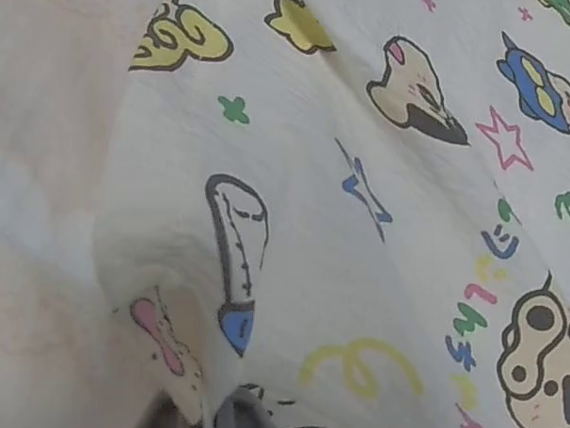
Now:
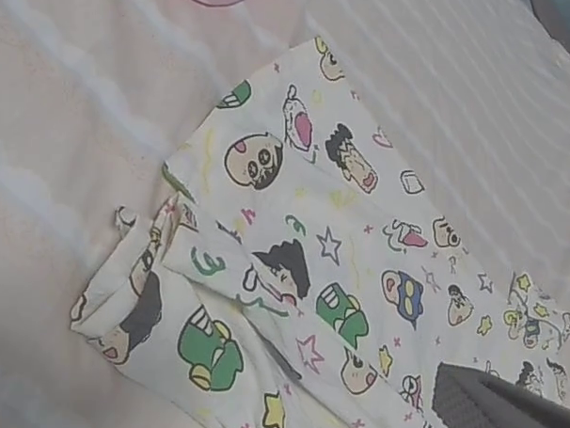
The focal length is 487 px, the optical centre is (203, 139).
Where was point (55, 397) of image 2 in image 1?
[55, 186]
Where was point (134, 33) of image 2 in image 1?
out of view
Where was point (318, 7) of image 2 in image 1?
out of view
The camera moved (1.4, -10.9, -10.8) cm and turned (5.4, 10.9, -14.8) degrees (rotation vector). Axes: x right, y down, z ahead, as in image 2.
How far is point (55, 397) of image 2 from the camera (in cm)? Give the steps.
Same point in image 1: (55, 186)
Lens distortion: too large to triangulate
Depth ~ 20.1 cm
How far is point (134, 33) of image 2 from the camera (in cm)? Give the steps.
Same point in image 1: out of view, so can't triangulate
Depth ~ 31.1 cm
